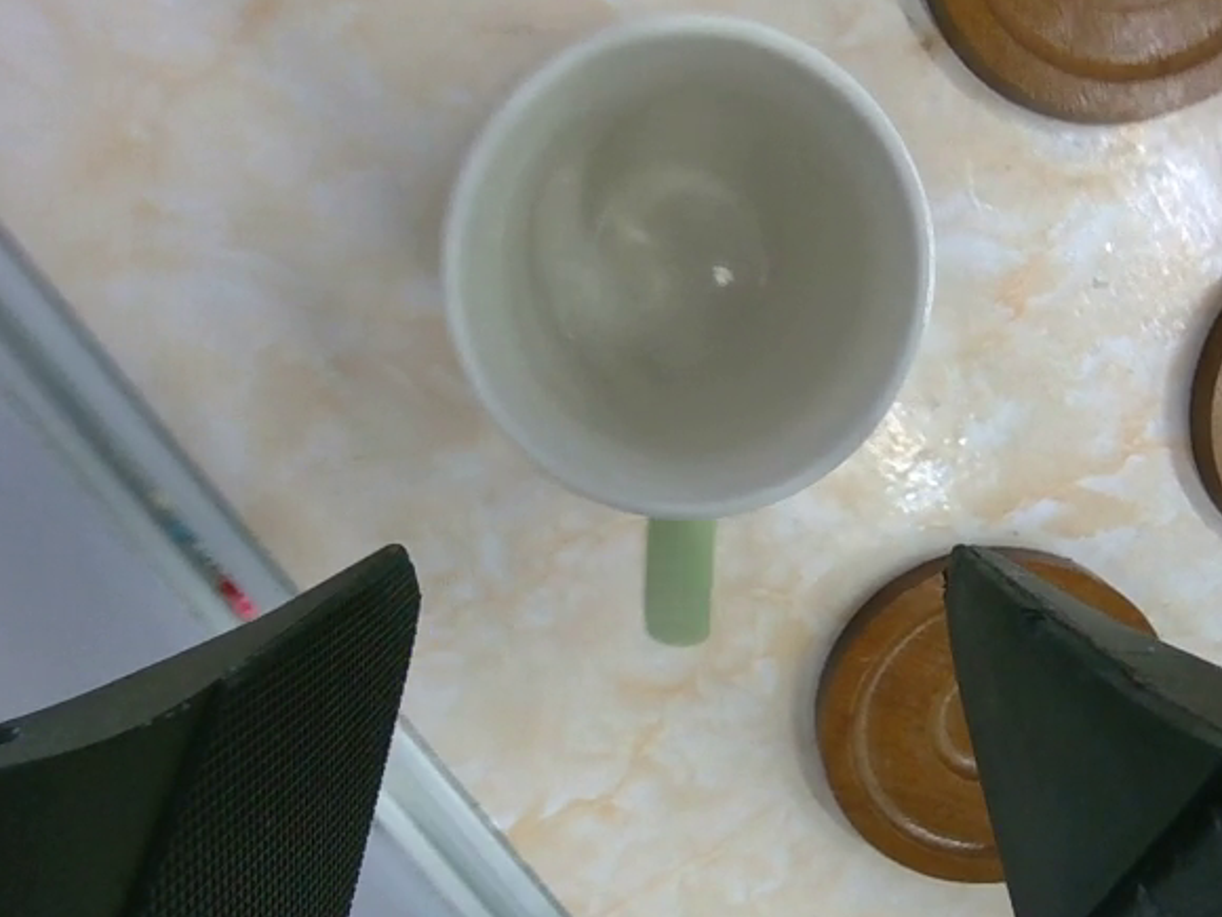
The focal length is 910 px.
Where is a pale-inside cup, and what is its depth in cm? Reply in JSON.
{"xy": [687, 247], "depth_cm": 25.6}
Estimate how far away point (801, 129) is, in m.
0.170
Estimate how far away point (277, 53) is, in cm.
24.5
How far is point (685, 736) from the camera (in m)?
0.289
